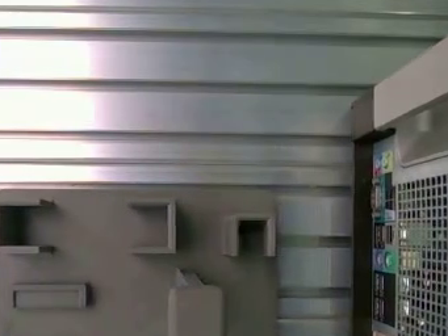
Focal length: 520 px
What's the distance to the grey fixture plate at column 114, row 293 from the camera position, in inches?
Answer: Approximately 15.0 inches.
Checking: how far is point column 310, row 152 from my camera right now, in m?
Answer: 0.418 metres.
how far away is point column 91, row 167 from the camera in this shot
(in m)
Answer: Roughly 0.399 metres.
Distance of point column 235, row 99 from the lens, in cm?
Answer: Point column 235, row 99 sits about 41.7 centimetres away.
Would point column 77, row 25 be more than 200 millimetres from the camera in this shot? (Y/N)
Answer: Y
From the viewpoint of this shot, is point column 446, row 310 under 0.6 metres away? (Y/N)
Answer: Y
